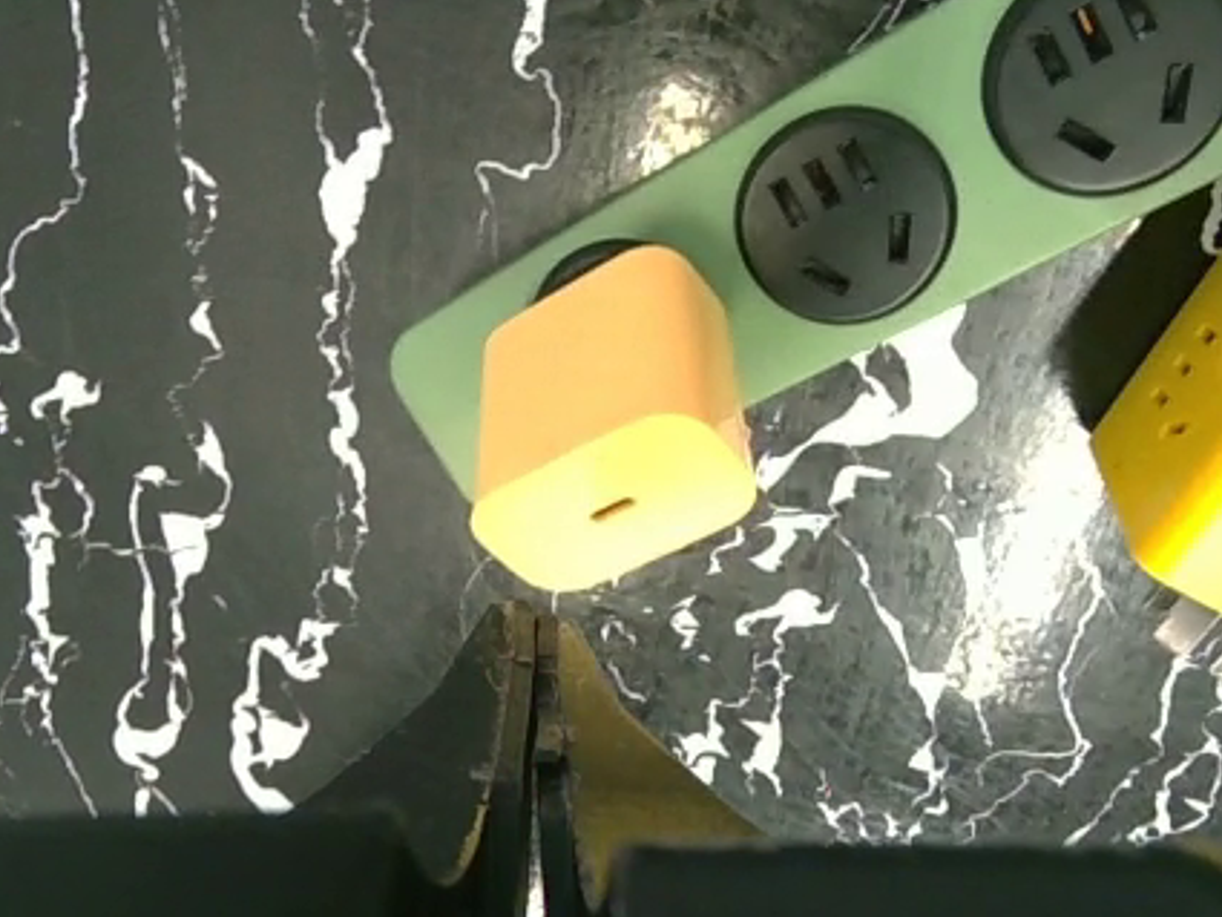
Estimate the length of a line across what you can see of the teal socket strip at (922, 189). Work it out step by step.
Real span ≈ 4.4 cm
Edge pixels: (853, 57), (977, 294)
Span in the image = √((977 − 853)² + (294 − 57)²) = 267 px
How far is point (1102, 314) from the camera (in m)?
0.212
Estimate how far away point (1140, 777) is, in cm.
24.7
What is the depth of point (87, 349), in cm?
28.1
